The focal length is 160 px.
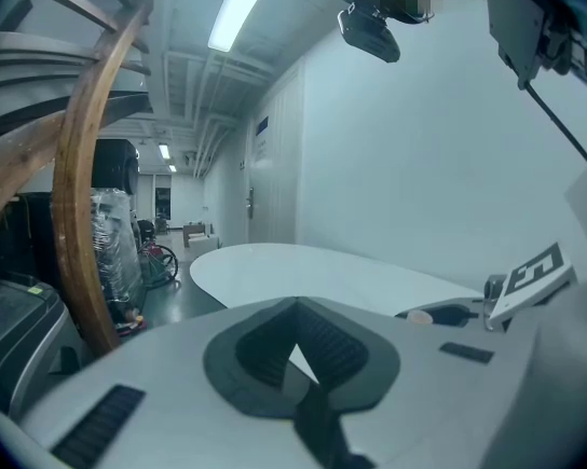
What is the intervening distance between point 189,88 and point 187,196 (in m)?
3.112

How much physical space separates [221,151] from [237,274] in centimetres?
304.7

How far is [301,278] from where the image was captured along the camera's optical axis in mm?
475

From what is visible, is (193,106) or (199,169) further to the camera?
(199,169)

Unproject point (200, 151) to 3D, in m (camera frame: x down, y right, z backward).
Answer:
(-1.606, -1.849, -2.711)

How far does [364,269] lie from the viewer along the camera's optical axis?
1.755ft

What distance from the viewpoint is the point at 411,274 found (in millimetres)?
467

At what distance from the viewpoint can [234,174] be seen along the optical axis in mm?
2065

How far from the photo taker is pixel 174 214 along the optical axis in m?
3.631

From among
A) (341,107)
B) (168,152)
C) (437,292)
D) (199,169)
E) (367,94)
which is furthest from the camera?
(199,169)

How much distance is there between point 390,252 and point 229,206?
2.306 metres

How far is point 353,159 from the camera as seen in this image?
0.645 meters

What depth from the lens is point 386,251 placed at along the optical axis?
1.883 ft

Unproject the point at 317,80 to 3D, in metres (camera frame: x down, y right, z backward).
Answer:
(-0.918, 0.144, -0.726)

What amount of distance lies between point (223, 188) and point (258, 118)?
5.051ft

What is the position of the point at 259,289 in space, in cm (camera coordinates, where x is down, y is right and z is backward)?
(14.2, -8.7, -40.7)

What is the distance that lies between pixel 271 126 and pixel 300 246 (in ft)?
3.534

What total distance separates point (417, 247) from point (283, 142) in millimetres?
1049

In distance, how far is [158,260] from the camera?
151.5 centimetres

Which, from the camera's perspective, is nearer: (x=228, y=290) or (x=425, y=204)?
(x=228, y=290)

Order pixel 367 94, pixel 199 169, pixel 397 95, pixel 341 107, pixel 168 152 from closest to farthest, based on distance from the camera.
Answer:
pixel 397 95 < pixel 367 94 < pixel 341 107 < pixel 168 152 < pixel 199 169

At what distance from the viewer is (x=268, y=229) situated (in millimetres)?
1375

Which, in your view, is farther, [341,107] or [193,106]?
[193,106]
